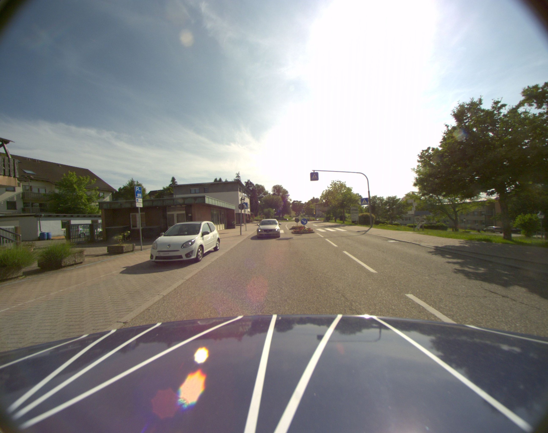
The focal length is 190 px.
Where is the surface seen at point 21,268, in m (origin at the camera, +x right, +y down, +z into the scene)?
(-7.10, 1.39, 5.39)

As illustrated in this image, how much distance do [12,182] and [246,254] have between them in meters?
12.8

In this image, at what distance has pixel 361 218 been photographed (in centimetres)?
3059

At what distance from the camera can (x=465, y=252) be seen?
7.50m

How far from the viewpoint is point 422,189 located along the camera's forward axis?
10.6m

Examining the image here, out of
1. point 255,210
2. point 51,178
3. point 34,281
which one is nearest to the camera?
point 34,281

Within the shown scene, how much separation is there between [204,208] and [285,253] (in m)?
13.7

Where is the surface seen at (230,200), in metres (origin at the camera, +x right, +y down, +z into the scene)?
(-9.33, -3.80, 40.25)

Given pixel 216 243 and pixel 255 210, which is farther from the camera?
pixel 255 210

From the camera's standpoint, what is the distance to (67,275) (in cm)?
635

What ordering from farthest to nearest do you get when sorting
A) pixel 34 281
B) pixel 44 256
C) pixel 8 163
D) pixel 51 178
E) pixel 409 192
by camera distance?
pixel 409 192 → pixel 51 178 → pixel 8 163 → pixel 44 256 → pixel 34 281

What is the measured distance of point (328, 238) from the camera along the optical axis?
13622 mm

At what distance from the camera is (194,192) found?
4067 cm

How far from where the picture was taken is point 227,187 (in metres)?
40.2

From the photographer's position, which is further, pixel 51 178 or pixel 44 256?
pixel 51 178

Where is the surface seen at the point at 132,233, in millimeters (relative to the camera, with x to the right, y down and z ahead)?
(-12953, 1356, 17465)

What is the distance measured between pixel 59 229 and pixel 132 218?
12.5 m

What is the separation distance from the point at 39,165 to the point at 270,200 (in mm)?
47016

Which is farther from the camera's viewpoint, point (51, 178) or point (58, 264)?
point (51, 178)

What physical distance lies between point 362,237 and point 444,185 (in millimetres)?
5786

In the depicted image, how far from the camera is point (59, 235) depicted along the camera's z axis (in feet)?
72.6

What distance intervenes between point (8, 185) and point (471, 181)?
2268cm

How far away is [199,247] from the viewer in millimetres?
6976
